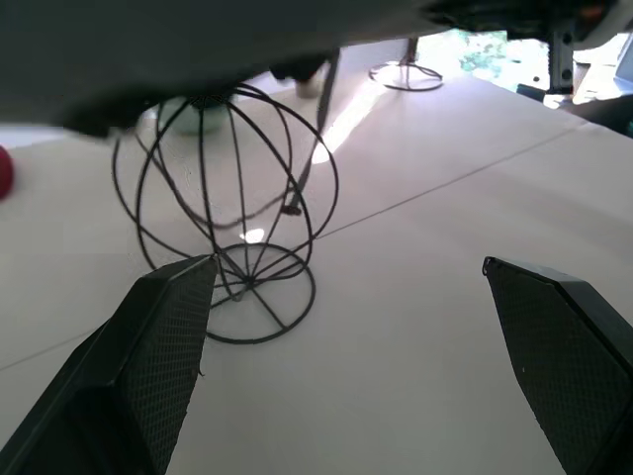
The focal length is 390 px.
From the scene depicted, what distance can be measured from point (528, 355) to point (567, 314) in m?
0.02

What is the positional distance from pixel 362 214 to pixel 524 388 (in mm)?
338

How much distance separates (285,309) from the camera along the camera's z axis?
1.064 ft

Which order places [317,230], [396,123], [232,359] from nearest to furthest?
[232,359] < [317,230] < [396,123]

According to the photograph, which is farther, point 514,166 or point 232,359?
point 514,166

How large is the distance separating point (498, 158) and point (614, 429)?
52.6cm

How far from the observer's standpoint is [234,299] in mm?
330

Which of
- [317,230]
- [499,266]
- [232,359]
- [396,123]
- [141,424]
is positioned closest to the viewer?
[141,424]

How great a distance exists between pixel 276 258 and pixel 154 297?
0.971 ft

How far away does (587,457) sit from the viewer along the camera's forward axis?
0.215ft

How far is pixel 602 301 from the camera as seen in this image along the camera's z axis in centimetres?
7.2

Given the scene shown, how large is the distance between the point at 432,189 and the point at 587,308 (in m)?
0.41

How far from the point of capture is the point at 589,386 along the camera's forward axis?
0.215 ft

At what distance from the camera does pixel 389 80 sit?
0.75 metres

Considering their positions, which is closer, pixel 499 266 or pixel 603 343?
pixel 603 343

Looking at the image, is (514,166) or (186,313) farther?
(514,166)

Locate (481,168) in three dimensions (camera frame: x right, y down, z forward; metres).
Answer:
(0.214, -0.092, 0.506)

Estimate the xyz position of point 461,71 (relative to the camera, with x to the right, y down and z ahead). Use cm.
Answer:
(30.0, -34.7, 80.2)

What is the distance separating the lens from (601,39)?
183 millimetres

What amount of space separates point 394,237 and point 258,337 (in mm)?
172

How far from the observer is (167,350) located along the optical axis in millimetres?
72

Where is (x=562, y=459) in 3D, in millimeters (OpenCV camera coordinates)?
(46, 41, 71)

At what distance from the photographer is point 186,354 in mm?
80
